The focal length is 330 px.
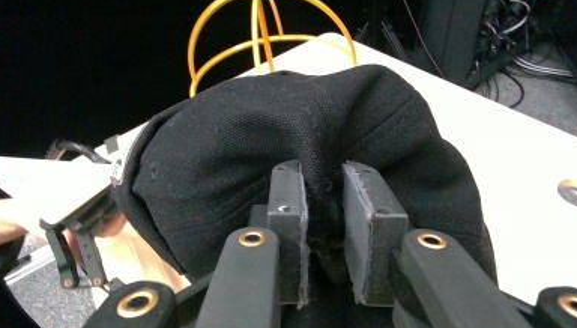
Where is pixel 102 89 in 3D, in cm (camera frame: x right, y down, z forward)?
(-64.7, -25.9, 113.0)

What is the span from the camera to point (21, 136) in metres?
1.079

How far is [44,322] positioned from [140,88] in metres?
0.862

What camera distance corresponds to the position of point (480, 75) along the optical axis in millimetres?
1470

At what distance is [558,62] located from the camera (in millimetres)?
1583

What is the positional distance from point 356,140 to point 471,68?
61.25 inches

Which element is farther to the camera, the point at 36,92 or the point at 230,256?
the point at 36,92

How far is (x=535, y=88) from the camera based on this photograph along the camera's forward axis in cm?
149.5

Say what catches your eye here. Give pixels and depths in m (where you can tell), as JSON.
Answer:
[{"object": "cap", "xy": [272, 140], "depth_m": 0.112}, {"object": "stand", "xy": [263, 27]}]

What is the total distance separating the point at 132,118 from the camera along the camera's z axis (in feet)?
4.097

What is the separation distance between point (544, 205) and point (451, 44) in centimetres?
124.3

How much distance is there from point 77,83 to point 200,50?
43.7 cm

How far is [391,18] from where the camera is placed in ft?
5.004

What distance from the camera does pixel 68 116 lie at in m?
1.118

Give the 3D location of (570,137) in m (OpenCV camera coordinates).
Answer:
(0.371, -0.035, 0.426)

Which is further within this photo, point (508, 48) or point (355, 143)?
point (508, 48)

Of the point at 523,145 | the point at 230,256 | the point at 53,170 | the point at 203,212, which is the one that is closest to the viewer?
the point at 230,256

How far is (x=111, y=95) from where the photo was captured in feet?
3.799
